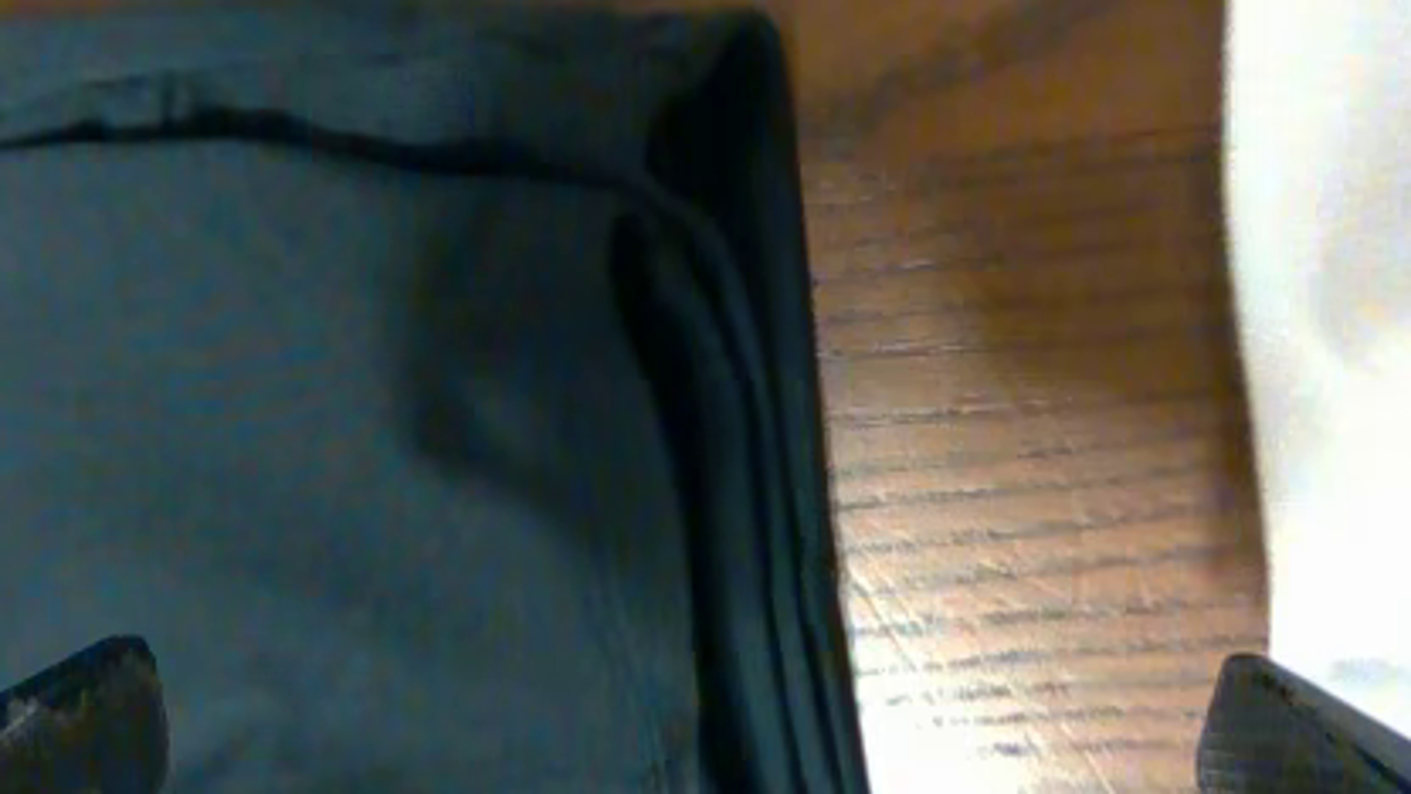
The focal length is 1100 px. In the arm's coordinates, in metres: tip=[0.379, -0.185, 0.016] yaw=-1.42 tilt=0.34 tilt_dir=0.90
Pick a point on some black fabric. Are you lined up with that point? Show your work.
Black fabric: at (228, 327)
Going straight down, the gripper lands at: (736, 615)
Offset right in the image ≈ -0.063 m
Offset up in the image ≈ 0.028 m
Image right, in the arm's axes = (cos(yaw), sin(yaw)) = (cos(-1.42), sin(-1.42)) = (0.150, -0.989)
Image up, in the arm's axes = (-sin(yaw), cos(yaw)) = (0.989, 0.150)
Move = offset right * image right + offset up * image up = -0.063 * (0.150, -0.989) + 0.028 * (0.989, 0.150) = (0.018, 0.067) m
Goal = tip + move = (0.379, -0.185) + (0.018, 0.067) = (0.397, -0.118) m
Length of the move = sqrt(0.018^2 + 0.067^2) = 0.069 m
Lined up (within 0.02 m)? 0.069 >= 0.02, so no
